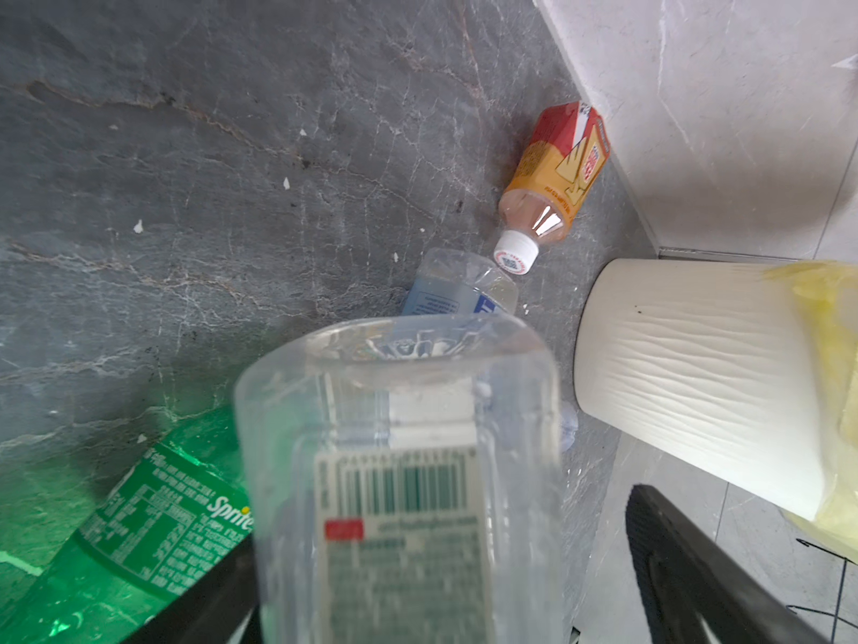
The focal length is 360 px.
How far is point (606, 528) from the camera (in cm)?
73.7
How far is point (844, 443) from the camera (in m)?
0.289
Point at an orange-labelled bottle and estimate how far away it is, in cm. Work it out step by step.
Location: (567, 153)
Edge pixels: (515, 172), (582, 204)
Apparent size = sqrt((582 - 515)**2 + (204 - 172)**2) = 74 px
Actual size ~ 5.5 cm
Depth = focal length * actual size / apparent size = 360 * 5.5 / 74 = 26.8 cm
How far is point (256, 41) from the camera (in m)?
0.152
